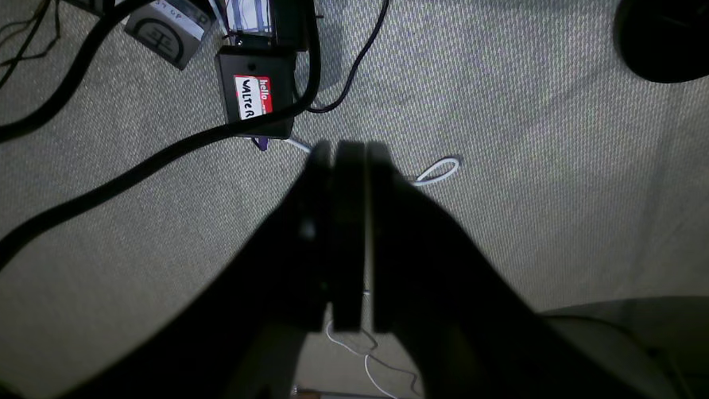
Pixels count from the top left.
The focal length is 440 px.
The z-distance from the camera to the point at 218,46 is 0.613 m.
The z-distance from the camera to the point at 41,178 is 0.776 m.
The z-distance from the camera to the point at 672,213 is 0.806 m.
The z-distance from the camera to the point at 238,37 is 0.532 m.
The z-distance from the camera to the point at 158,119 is 0.693 m.
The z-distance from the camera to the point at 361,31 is 0.588 m.
